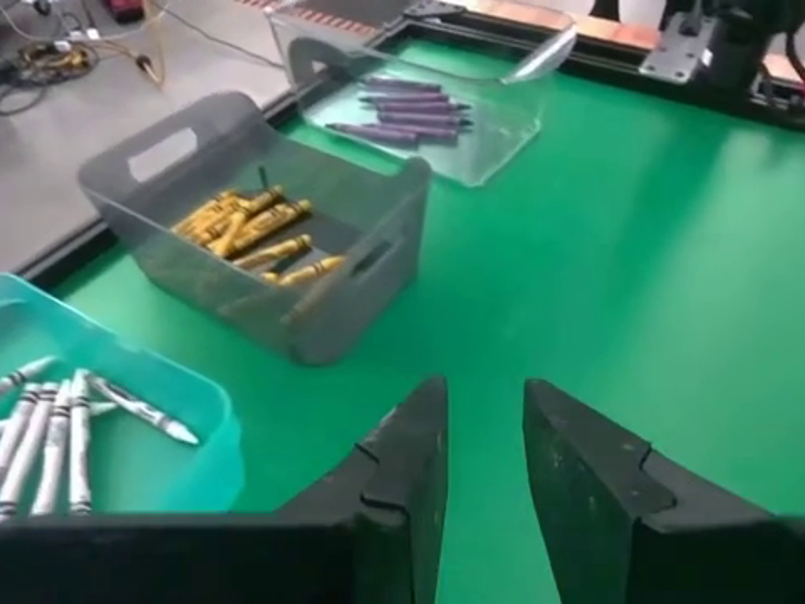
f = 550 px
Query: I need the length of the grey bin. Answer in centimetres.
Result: 21.9 cm
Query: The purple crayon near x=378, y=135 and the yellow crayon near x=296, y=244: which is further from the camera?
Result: The purple crayon
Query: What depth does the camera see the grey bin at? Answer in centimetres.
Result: 41.0 cm
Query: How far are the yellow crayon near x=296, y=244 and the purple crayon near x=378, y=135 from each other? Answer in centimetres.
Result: 16.4 cm
